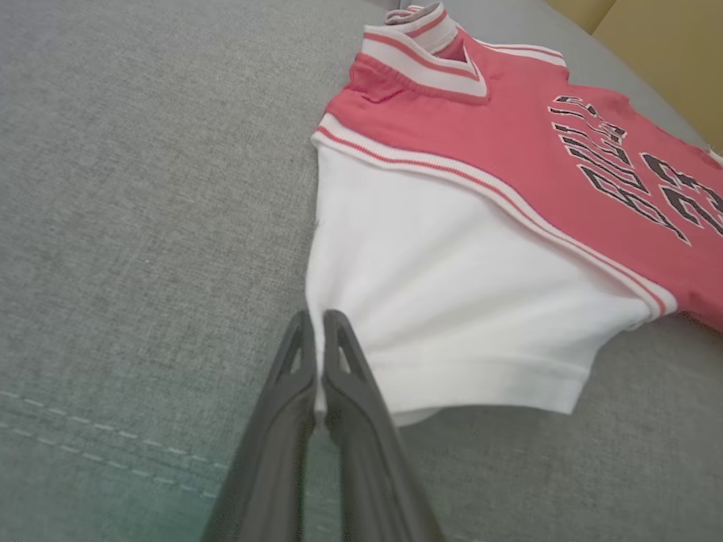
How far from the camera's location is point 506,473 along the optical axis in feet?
0.41

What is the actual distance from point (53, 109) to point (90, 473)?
0.412 ft

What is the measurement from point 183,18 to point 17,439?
0.21 meters

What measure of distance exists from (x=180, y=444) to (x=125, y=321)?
3.8cm

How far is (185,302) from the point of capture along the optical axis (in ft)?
0.37

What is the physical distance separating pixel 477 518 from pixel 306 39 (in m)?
0.24

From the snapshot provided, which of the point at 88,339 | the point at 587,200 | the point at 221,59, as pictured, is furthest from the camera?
the point at 587,200

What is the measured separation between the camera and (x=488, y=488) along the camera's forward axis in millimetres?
119

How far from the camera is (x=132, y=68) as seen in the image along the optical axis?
158 mm

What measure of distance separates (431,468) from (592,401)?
73mm

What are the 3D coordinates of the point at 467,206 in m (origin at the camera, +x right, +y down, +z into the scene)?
(0.043, -0.026, 0.170)

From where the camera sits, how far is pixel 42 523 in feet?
0.25

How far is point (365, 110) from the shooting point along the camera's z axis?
194 mm

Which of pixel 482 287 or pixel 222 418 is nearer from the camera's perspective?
pixel 222 418

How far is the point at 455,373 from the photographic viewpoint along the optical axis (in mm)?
120

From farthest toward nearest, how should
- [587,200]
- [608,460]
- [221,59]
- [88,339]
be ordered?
[587,200] → [221,59] → [608,460] → [88,339]

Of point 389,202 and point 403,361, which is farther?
point 389,202

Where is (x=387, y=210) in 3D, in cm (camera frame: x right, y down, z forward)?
(1.0, -2.3, 15.7)

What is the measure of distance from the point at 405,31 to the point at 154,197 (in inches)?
6.93

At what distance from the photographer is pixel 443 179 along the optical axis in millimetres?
177

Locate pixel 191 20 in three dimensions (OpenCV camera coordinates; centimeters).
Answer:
(-8.7, -13.0, 19.9)

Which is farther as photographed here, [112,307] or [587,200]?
[587,200]

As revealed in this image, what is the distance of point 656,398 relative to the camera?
16.3cm
